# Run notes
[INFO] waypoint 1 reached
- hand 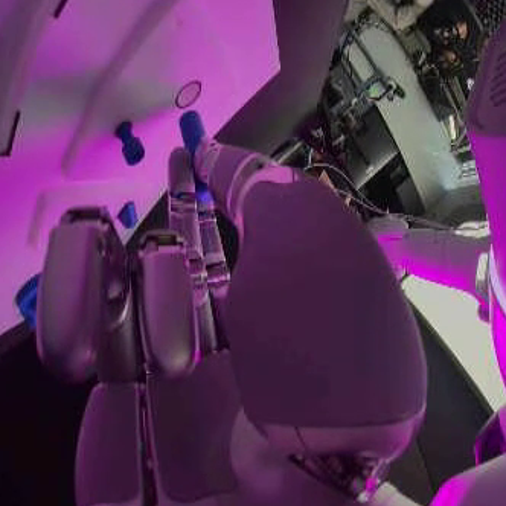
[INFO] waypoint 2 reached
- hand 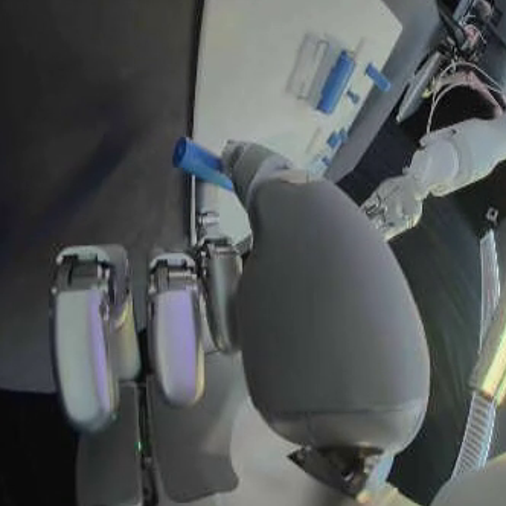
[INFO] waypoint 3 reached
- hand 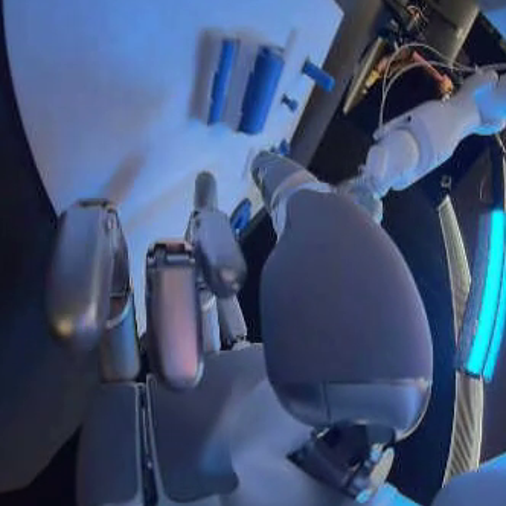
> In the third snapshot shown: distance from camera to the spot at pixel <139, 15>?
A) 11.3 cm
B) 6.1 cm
B
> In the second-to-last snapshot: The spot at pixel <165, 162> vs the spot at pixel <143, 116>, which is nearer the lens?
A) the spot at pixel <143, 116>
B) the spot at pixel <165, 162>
A
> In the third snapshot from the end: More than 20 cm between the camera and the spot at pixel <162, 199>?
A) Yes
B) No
A
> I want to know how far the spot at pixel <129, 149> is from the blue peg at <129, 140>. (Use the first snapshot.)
0.5 cm
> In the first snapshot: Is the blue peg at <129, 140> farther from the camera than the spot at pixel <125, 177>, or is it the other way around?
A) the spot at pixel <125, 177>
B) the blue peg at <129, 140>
A
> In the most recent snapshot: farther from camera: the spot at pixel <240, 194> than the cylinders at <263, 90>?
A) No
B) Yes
B
